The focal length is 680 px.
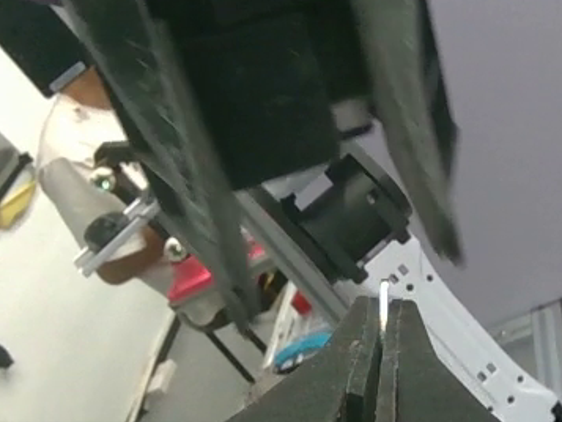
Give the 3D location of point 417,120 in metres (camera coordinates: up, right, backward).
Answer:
(0.022, 0.033, -0.162)

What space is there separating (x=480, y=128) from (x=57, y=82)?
52.7cm

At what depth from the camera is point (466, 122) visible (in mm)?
717

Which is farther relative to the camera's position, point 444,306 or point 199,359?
point 199,359

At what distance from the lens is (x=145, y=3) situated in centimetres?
18.9

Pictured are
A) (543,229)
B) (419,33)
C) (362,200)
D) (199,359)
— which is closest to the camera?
(419,33)

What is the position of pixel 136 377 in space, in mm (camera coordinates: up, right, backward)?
(-708, -598, -3060)

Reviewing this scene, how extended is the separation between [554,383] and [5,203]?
2.63 meters

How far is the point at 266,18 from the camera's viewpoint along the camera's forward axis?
0.20m

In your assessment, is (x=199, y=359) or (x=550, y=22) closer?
(x=550, y=22)

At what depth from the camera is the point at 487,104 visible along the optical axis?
69.9 cm

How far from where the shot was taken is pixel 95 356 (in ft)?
9.73

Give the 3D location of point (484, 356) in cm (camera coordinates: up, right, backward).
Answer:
(-11.7, 16.2, -52.6)

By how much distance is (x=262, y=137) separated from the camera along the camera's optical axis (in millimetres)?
212

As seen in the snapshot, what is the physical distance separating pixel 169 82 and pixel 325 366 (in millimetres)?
96

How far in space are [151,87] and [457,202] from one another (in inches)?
25.59

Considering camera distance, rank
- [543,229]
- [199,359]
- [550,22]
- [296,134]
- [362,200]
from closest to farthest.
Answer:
1. [296,134]
2. [362,200]
3. [550,22]
4. [543,229]
5. [199,359]

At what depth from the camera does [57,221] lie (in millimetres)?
3135

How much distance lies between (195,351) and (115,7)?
3076 millimetres

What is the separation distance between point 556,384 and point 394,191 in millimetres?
367

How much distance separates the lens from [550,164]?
2.357 feet

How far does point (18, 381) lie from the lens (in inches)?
104.81
